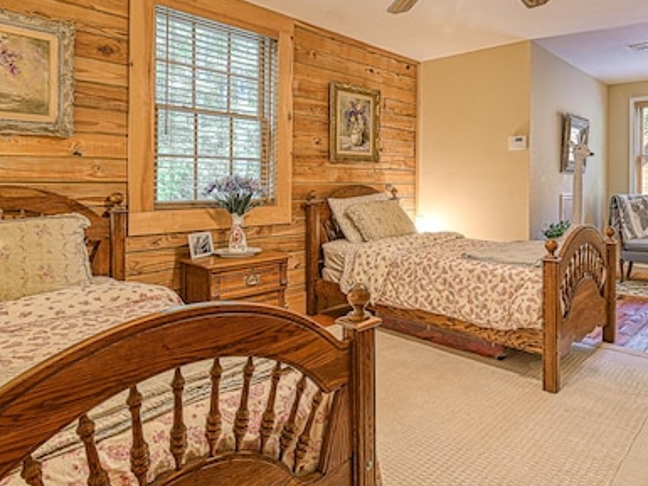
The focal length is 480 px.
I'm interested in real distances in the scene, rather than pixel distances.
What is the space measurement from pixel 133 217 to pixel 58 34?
1.08 m

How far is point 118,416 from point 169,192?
236 centimetres

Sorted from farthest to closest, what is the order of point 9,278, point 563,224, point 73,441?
point 563,224 → point 9,278 → point 73,441

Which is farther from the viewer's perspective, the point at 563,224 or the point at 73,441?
the point at 563,224

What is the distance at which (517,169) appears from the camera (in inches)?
172

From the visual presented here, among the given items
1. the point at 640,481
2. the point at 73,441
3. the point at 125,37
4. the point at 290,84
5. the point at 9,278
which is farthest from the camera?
the point at 290,84

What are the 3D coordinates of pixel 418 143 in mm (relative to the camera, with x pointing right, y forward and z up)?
(1042, 5129, 1091)

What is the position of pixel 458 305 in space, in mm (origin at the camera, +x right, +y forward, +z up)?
(873, 3062, -393)

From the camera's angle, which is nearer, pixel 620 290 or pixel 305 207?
pixel 305 207

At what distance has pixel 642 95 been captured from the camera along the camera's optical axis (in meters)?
5.85

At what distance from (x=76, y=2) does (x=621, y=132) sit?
6.33 meters

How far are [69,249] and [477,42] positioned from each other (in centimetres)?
379

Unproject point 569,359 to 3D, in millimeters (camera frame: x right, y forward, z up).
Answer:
(1604, 3052, -750)

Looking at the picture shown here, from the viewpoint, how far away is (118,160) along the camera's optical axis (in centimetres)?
302

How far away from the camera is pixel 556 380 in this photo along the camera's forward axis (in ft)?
8.54

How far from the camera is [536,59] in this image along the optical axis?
4.29 meters

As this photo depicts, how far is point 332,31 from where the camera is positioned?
4115mm

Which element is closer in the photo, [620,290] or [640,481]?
[640,481]

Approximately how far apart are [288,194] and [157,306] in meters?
1.93

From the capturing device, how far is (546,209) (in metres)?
4.66

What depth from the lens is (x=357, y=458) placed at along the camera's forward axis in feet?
4.69

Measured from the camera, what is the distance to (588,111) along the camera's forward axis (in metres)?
5.53

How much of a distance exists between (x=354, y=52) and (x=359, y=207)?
4.87 ft
